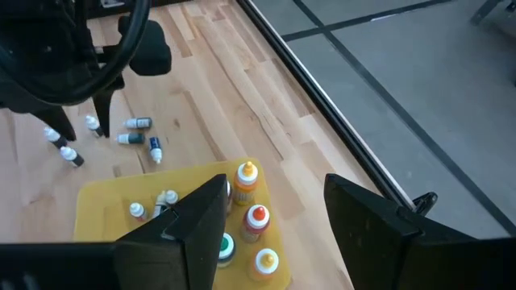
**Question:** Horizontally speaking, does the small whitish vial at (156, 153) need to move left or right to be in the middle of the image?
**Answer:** right

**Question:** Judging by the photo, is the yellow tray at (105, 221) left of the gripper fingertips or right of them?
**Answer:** left

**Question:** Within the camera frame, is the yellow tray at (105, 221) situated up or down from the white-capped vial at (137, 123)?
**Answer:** down

